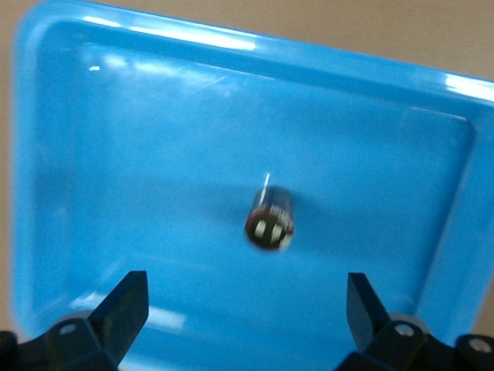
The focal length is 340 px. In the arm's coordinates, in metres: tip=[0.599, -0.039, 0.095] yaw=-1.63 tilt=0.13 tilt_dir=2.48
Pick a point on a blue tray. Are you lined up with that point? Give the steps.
Blue tray: at (63, 167)
Going straight down, the gripper lands at: (256, 253)
Error right in the image ≈ -0.150 m
Error up in the image ≈ 0.042 m
Image right, in the arm's axes = (cos(yaw), sin(yaw)) = (cos(-1.63), sin(-1.63)) = (-0.059, -0.998)
Image up, in the arm's axes = (-sin(yaw), cos(yaw)) = (0.998, -0.059)
Move = error right · image right + error up · image up = -0.150 · (-0.059, -0.998) + 0.042 · (0.998, -0.059) = (0.051, 0.147) m
New position = tip + move = (0.599, -0.039) + (0.051, 0.147) = (0.650, 0.108) m
Length of the move = √(0.051² + 0.147²) = 0.156 m
Lined up (within 0.02 m)? 0.156 ≥ 0.02, so no
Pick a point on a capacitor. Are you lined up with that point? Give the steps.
Capacitor: at (270, 219)
Going straight down, the gripper lands at: (256, 253)
Error right in the image ≈ 0.009 m
Error up in the image ≈ 0.022 m
Image right, in the arm's axes = (cos(yaw), sin(yaw)) = (cos(-1.63), sin(-1.63)) = (-0.059, -0.998)
Image up, in the arm's axes = (-sin(yaw), cos(yaw)) = (0.998, -0.059)
Move = error right · image right + error up · image up = 0.009 · (-0.059, -0.998) + 0.022 · (0.998, -0.059) = (0.021, -0.010) m
New position = tip + move = (0.599, -0.039) + (0.021, -0.010) = (0.620, -0.049) m
Length of the move = √(0.021² + (-0.010)²) = 0.023 m
Lined up (within 0.02 m)? 0.023 ≥ 0.02, so no
